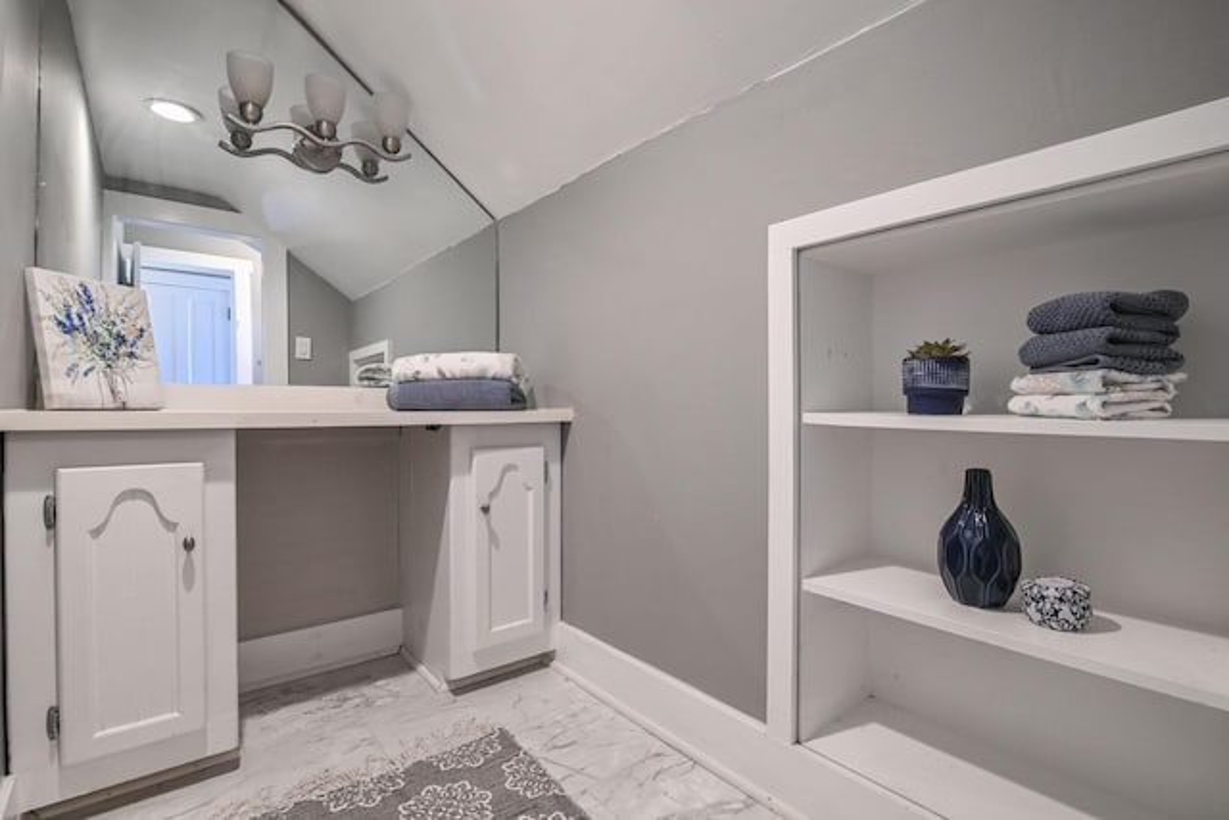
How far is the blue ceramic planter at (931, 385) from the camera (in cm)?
99.6
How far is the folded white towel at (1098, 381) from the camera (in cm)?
82.1
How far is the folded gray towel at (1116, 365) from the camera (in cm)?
82.8
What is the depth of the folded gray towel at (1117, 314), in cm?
83.1
